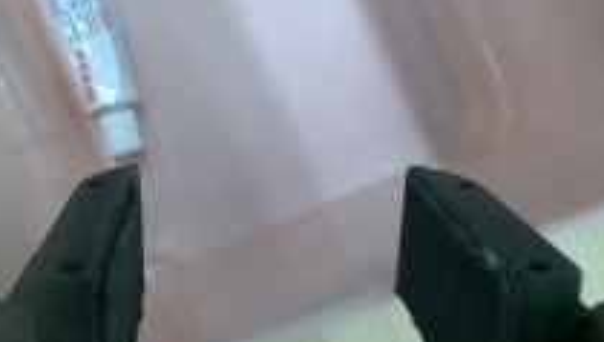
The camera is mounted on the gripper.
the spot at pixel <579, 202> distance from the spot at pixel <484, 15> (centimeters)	13.2
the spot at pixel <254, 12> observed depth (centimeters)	25.3
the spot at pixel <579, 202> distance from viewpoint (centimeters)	13.9
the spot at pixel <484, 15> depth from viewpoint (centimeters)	25.3
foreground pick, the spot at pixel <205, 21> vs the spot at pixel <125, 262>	spot at pixel <125, 262>
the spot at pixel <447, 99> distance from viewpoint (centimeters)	25.7
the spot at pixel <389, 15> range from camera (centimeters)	25.3
